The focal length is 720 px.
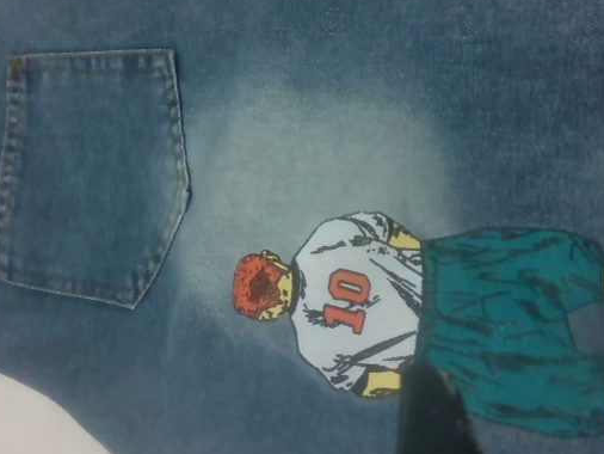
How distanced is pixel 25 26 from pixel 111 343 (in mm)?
174

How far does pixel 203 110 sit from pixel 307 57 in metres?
0.056

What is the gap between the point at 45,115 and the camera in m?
0.375

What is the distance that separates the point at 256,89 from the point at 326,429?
0.461 ft

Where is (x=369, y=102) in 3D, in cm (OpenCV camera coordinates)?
(2.6, -4.7, 27.5)

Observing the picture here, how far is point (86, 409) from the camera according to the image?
1.161ft

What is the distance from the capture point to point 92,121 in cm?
35.8

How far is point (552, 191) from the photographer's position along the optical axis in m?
0.242

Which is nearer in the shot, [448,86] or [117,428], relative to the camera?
[448,86]

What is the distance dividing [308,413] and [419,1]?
0.532ft

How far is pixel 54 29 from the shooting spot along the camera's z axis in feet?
1.218

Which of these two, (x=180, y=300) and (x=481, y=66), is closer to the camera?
(x=481, y=66)

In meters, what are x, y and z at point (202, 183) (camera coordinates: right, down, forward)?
(-0.044, -0.019, 0.317)

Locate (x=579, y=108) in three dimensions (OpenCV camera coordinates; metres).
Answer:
(0.090, -0.039, 0.239)

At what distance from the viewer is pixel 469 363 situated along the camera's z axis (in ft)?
0.828

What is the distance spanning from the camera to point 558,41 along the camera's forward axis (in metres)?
0.241

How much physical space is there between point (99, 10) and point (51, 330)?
16.2 centimetres

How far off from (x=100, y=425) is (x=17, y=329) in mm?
75

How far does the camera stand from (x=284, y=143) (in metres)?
0.295

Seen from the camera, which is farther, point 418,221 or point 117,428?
point 117,428

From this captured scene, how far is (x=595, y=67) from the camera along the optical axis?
23.6 cm
